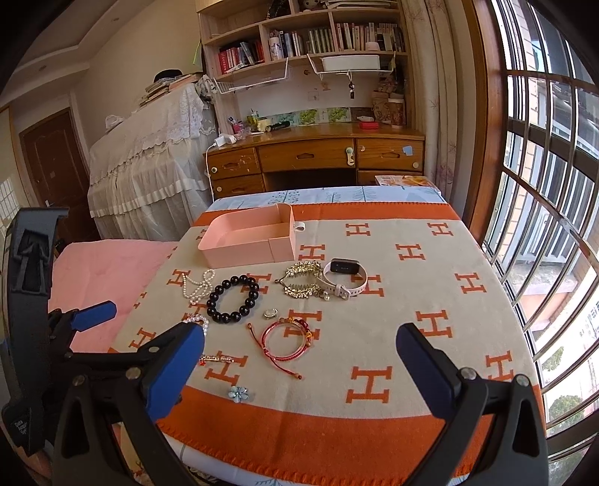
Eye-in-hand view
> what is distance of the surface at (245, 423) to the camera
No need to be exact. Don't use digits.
Nineteen centimetres
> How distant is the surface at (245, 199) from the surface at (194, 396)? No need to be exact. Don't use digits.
Fifty-four centimetres
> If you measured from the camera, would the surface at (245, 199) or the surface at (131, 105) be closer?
The surface at (245, 199)
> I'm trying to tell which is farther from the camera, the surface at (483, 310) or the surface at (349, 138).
The surface at (349, 138)
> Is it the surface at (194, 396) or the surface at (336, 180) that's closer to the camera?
The surface at (194, 396)
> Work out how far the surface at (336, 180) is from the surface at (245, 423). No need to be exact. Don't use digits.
One hundred twenty-six centimetres
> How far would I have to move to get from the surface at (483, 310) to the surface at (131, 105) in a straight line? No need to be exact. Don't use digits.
Two hundred thirty centimetres
